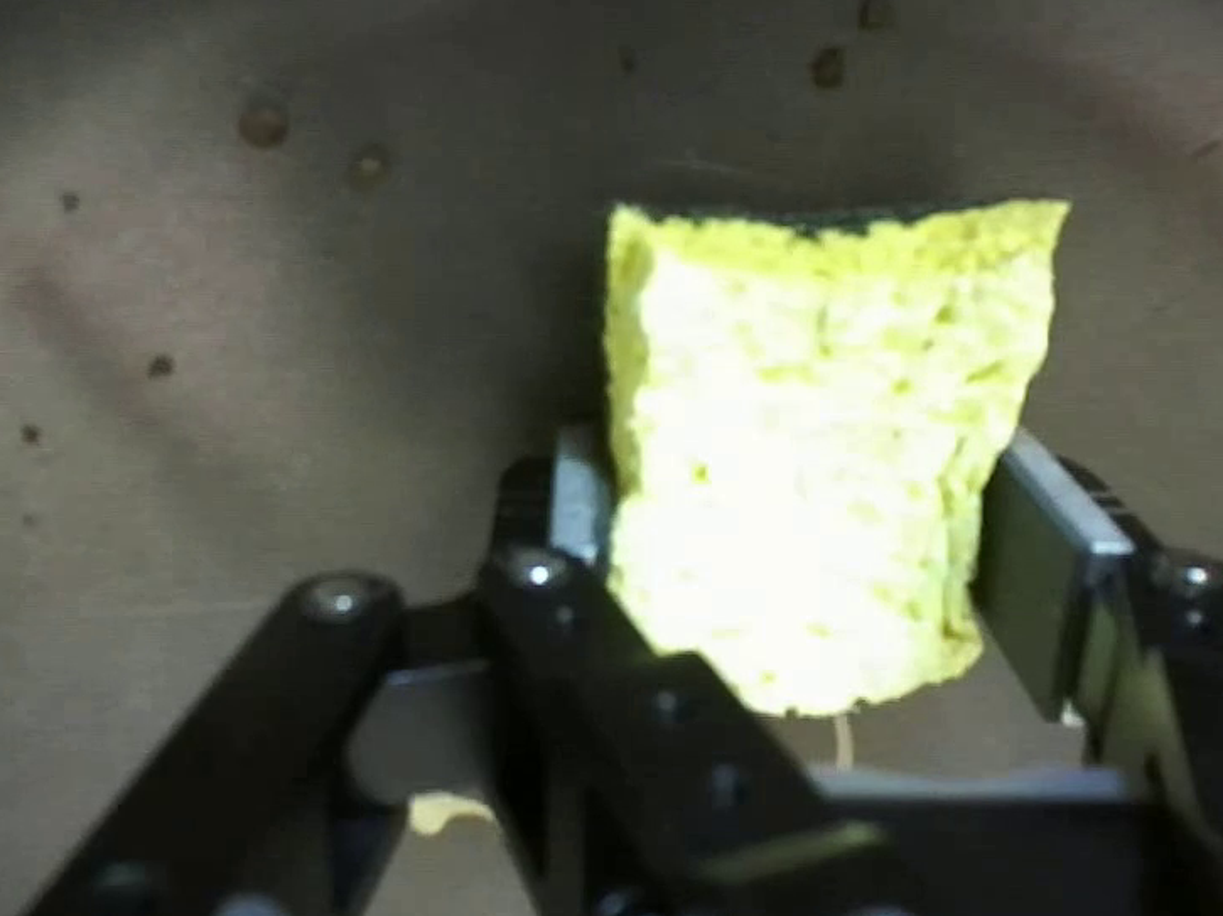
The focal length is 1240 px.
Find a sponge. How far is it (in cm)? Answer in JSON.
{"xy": [829, 427], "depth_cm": 14.0}
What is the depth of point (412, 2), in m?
0.143
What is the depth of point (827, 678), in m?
0.150
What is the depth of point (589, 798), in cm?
10.0
